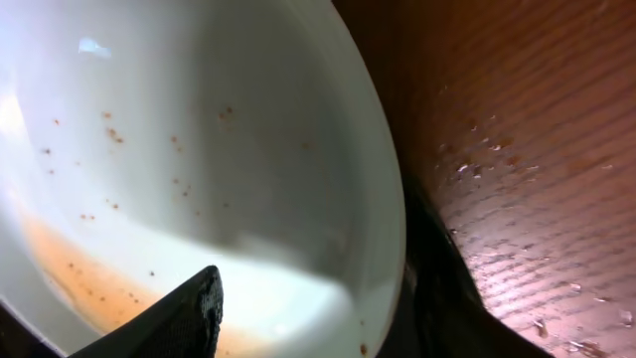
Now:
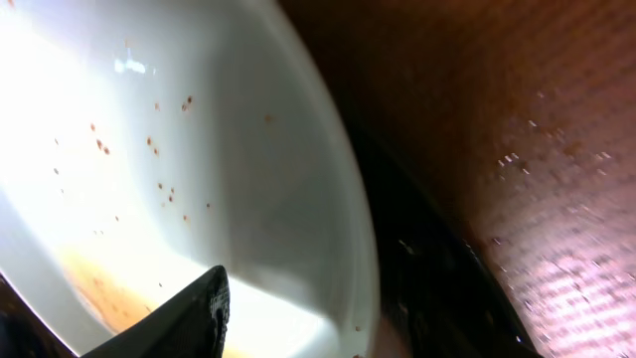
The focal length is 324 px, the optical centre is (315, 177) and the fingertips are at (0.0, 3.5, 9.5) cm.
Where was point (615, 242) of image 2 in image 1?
[538, 232]
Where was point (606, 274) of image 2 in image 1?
[530, 257]
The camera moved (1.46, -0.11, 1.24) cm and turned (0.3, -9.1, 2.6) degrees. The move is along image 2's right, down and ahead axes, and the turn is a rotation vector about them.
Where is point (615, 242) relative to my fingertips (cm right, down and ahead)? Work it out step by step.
In image 1: (538, 232)
Lens distortion: small
With the camera's turn undone = (538, 232) rotated by (-0.3, 9.1, -2.6) degrees = (627, 229)
Shift in y = 229 - 242 = -13 px
Pixels from centre = 229 - 177 = 52 px
Depth = (focal length * move down - pixels from centre * move ahead) / shift = (324 * (-0.11) - 52 * 1.24) / (-13) = (-35.64 - 64.48) / (-13) = -100.12 / (-13) = 7.7 cm
Right of the camera = (x - centre x) * depth / focal length = (615 - 315) * 7.7 / 324 = 7.1 cm
Down from the camera = (y - centre y) * depth / focal length = (242 - 177) * 7.7 / 324 = 1.5 cm
From the fingertips = (right, down, depth) - fingertips = (7.1, 1.5, 7.7) - (0.0, 3.5, 9.5) = (7.1, -2.0, -1.8) cm
Between the fingers? no
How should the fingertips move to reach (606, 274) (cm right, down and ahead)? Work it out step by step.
In image 1: (530, 257)
Lens distortion: small
With the camera's turn undone = (530, 257) rotated by (-0.3, 9.1, -2.6) degrees = (618, 257)
Shift in y = 257 - 274 = -17 px
Pixels from centre = 257 - 177 = 80 px
Depth = (focal length * move down - pixels from centre * move ahead) / shift = (324 * (-0.11) - 80 * 1.24) / (-17) = (-35.64 - 99.2) / (-17) = -134.84 / (-17) = 7.9 cm
Right of the camera = (x - centre x) * depth / focal length = (606 - 315) * 7.9 / 324 = 7.1 cm
Down from the camera = (y - centre y) * depth / focal length = (274 - 177) * 7.9 / 324 = 2.4 cm
From the fingertips = (right, down, depth) - fingertips = (7.1, 2.4, 7.9) - (0.0, 3.5, 9.5) = (7.1, -1.1, -1.6) cm
Between the fingers? no
